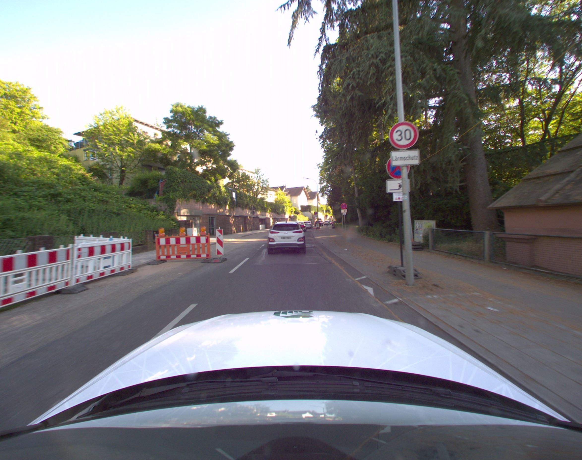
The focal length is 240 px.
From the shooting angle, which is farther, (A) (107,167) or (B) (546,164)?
(A) (107,167)

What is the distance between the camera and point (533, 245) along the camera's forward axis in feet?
21.9

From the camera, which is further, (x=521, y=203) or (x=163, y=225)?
(x=163, y=225)

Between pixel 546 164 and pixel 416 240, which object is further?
pixel 416 240

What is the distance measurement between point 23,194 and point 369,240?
63.1 ft

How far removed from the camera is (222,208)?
28690mm

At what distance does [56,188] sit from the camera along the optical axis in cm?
1515

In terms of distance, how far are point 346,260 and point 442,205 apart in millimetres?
6230

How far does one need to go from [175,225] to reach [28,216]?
9330 mm

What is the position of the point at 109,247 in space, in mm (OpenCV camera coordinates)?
(-5275, 498, 6978)

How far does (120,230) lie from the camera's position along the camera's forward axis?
13149 mm

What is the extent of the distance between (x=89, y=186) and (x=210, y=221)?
39.1ft

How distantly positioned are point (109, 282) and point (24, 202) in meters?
10.2

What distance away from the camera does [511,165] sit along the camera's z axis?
1188 cm

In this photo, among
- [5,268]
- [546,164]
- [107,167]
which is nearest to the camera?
[5,268]

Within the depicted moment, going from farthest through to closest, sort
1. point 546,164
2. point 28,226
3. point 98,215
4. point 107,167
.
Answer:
point 107,167 → point 98,215 → point 28,226 → point 546,164

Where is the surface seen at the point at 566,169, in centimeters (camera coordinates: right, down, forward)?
(731, -158, 636)

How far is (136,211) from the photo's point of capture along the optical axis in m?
17.1

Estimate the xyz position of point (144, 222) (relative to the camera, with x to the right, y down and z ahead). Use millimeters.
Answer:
(-9057, -496, 14777)

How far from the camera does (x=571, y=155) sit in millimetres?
6809

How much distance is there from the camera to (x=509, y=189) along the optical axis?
295 inches

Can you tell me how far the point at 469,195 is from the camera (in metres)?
10.0

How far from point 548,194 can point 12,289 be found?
1348 cm
